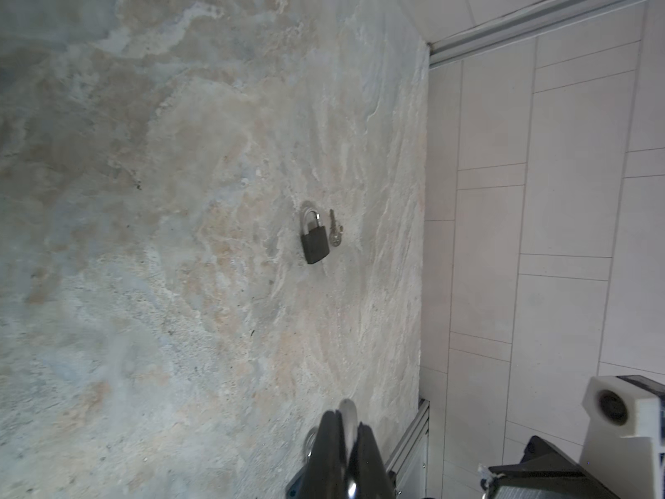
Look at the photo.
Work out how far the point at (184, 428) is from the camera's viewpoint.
7.6 inches
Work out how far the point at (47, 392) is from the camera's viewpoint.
5.4 inches
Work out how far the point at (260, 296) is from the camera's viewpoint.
9.6 inches
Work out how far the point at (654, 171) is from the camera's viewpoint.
17.1 inches
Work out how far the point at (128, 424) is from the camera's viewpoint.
6.5 inches
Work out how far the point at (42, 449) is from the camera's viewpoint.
5.3 inches
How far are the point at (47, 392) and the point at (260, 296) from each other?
5.4 inches
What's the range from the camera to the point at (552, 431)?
20.9 inches
